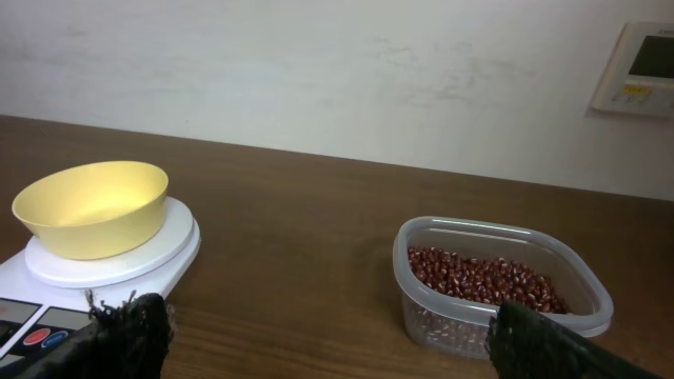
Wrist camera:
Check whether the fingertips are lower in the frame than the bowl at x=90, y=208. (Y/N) Y.
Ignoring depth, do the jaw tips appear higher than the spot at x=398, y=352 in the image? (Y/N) Y.
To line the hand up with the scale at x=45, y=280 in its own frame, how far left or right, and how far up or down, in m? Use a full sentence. It's 0.241 m to the left and 0.115 m down in the gripper's frame.
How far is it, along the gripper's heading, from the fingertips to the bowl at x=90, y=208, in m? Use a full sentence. Looking down the gripper's axis, the fingertips are behind the bowl at x=90, y=208 by 0.239 m.
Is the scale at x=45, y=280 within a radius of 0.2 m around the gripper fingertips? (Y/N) N.
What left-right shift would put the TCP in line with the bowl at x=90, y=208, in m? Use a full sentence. Laterally, the bowl at x=90, y=208 lies away from the gripper tips by 0.256 m to the left.
